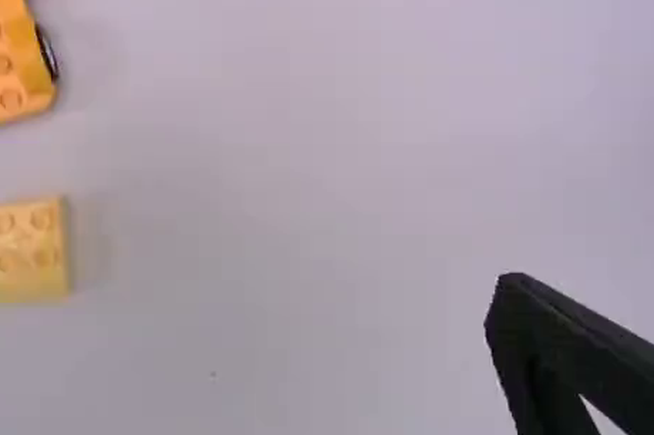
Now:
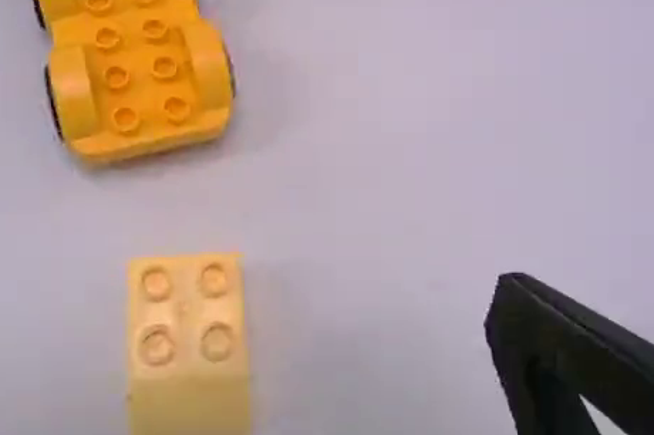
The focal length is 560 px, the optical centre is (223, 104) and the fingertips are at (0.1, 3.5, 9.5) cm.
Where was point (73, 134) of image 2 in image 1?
out of view
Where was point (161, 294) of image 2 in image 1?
[6, 230]
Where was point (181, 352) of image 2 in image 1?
[21, 263]
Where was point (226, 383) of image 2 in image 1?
[50, 277]
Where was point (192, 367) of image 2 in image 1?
[28, 270]
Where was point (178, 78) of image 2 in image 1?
[9, 73]
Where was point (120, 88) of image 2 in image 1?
out of view
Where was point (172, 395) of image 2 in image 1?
[17, 285]
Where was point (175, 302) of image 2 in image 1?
[16, 233]
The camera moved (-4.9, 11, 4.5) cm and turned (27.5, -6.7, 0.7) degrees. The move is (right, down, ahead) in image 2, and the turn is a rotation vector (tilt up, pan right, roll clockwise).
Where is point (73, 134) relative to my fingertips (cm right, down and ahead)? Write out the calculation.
In image 1: out of view, so can't triangulate
Estimated depth: about 17.0 cm
Right of the camera = (x - centre x) * depth / focal length = (73 - 223) * 17.0 / 560 = -4.6 cm
Down from the camera = (y - centre y) * depth / focal length = (134 - 104) * 17.0 / 560 = 0.9 cm
From the fingertips = (right, down, depth) - fingertips = (-4.6, 0.9, 17.0) - (0.1, 3.5, 9.5) = (-4.7, -2.6, 7.5) cm
Is that point where the fingertips would close? no
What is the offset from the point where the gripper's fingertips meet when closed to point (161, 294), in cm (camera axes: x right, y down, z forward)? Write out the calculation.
In image 1: (6, 230)
Lens distortion: small
Without the rotation = (6, 230) rotated by (-27.5, 6.7, -0.7) degrees = (36, 565)
Disparity in y = 565 - 294 = 271 px
Pixels from centre = 565 - 104 = 461 px
Depth = (focal length * move down - pixels from centre * move ahead) / disparity = (560 * 11 - 461 * 4.5) / 271 = (6160 - 2074.5) / 271 = 4085.5 / 271 = 15.1 cm
Right of the camera = (x - centre x) * depth / focal length = (161 - 223) * 15.1 / 560 = -1.7 cm
Down from the camera = (y - centre y) * depth / focal length = (294 - 104) * 15.1 / 560 = 5.1 cm
From the fingertips = (right, down, depth) - fingertips = (-1.7, 5.1, 15.1) - (0.1, 3.5, 9.5) = (-1.8, 1.6, 5.6) cm
Is that point where the fingertips would close? no
